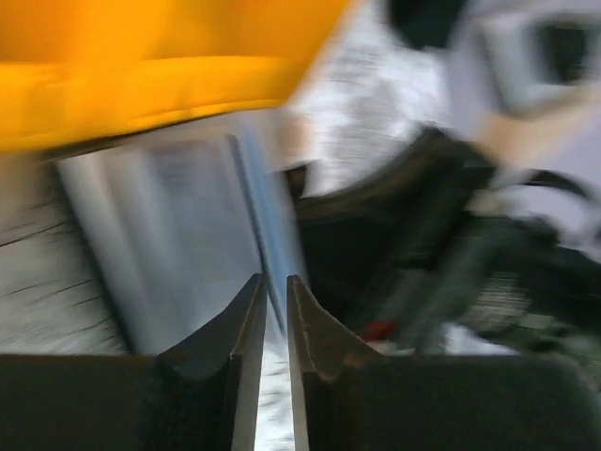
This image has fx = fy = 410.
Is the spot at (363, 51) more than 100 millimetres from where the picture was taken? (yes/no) Yes
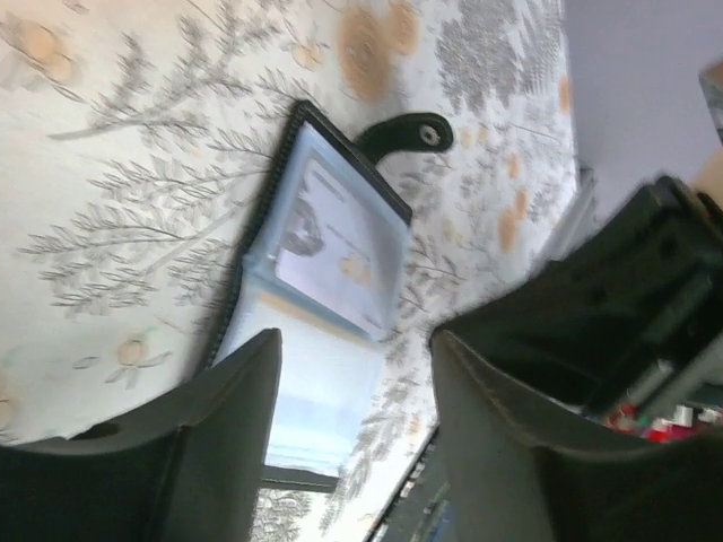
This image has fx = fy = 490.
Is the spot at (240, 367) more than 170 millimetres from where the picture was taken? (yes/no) No
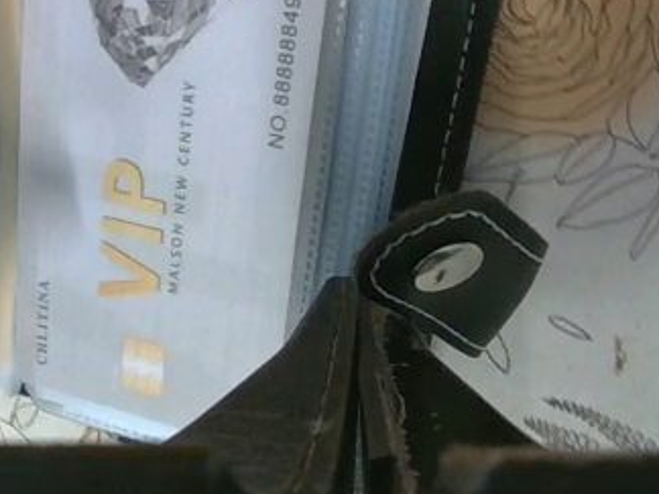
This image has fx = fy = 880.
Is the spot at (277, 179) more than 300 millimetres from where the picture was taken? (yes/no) No
